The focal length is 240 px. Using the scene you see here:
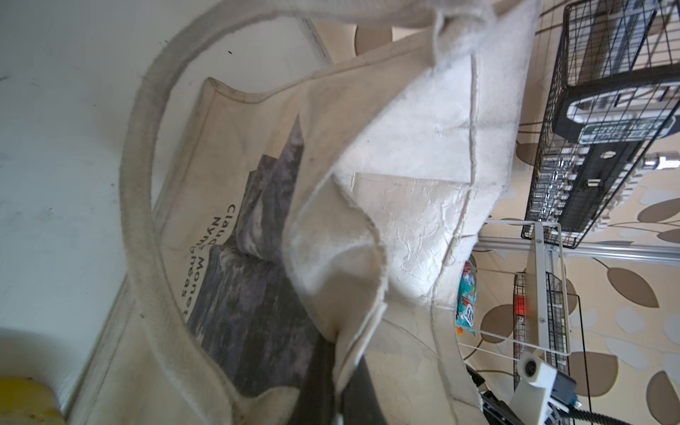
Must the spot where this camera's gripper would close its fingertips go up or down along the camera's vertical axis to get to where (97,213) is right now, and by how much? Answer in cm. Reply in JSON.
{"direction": "up", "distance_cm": 5.1}

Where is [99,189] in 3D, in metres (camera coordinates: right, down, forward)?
(-0.199, -0.019, 0.197)

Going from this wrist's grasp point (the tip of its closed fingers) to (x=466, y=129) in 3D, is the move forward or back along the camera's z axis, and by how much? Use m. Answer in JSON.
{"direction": "forward", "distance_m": 0.059}

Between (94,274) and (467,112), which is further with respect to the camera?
(94,274)

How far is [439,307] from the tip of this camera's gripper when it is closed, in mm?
186

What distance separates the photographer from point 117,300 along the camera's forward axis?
0.207 m

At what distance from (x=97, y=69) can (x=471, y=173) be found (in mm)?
316

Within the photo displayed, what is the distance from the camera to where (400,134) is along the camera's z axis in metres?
0.170

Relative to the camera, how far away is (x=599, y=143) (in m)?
0.304

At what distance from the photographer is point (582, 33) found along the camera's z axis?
312 millimetres

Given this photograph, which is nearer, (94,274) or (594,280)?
(94,274)

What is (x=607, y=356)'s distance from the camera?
2.084 ft

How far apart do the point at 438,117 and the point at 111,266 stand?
0.282 meters

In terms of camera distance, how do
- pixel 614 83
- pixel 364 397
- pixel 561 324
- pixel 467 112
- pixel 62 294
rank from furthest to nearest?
pixel 561 324 > pixel 614 83 > pixel 62 294 > pixel 467 112 > pixel 364 397

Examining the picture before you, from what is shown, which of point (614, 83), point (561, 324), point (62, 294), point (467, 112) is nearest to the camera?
point (467, 112)

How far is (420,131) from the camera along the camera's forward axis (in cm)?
16.4

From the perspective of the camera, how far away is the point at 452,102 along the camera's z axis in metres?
0.140

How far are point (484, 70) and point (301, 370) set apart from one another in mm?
166

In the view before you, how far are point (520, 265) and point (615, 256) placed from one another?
0.233m

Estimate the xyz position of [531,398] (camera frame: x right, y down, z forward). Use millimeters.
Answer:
(251, 225, 308)

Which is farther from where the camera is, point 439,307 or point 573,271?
point 573,271

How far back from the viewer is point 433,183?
0.659 feet

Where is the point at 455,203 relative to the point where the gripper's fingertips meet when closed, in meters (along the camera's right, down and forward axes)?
(0.103, -0.059, 0.113)

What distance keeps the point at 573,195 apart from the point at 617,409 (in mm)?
609

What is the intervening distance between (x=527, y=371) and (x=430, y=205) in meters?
0.301

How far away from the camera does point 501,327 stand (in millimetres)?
778

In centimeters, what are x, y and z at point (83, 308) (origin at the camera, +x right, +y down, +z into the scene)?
(-20.5, 7.1, 19.0)
